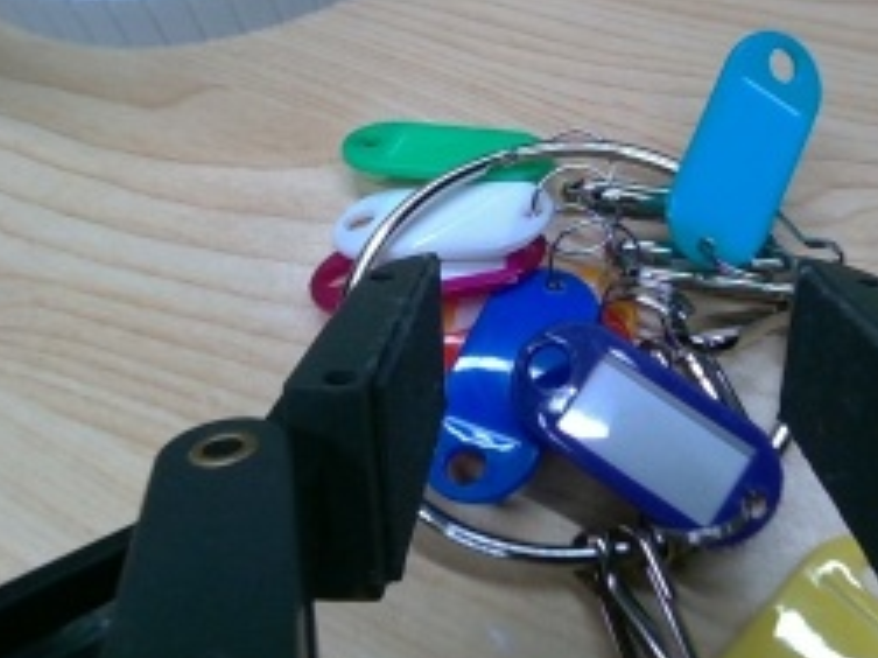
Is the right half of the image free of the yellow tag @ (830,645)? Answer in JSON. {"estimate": "no"}
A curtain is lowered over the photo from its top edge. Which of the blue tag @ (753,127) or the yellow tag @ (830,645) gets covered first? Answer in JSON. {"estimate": "the blue tag"}
